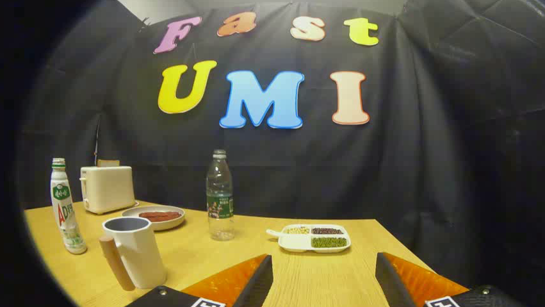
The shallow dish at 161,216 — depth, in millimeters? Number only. 515
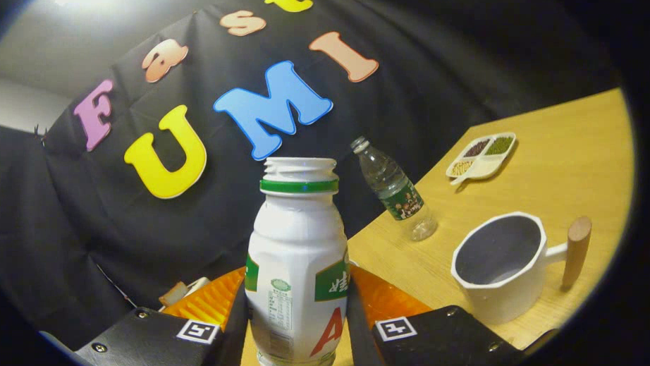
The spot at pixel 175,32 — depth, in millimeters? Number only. 714
